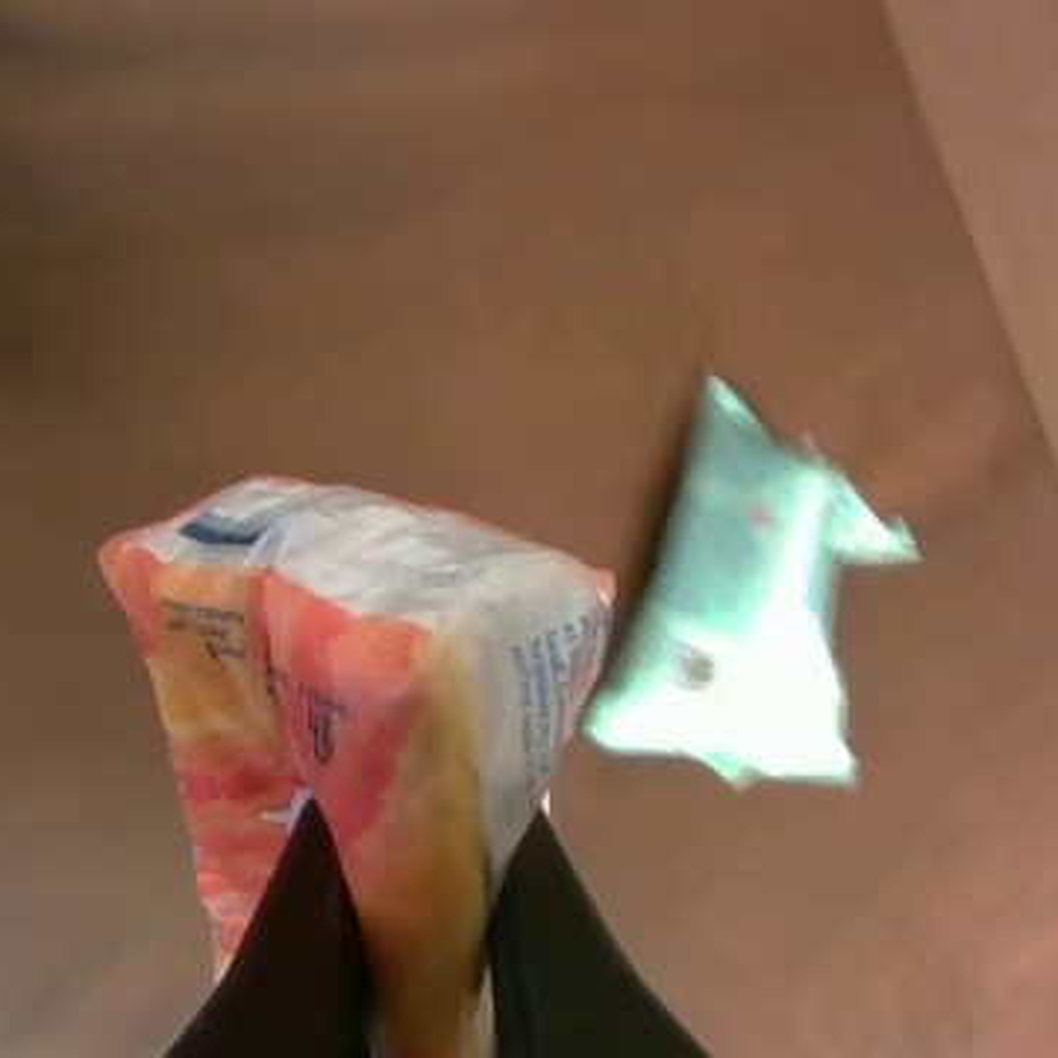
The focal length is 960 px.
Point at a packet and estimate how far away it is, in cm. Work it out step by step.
Location: (724, 695)
Edge pixels: (714, 772), (821, 460)
Apparent size = √((821 - 714)² + (772 - 460)²) = 330 px
Physical size ≈ 10.5 cm
Depth = focal length · physical size / apparent size = 960 · 10.5 / 330 = 30.5 cm
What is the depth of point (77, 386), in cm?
25.1
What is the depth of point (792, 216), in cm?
38.2
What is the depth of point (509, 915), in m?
0.068
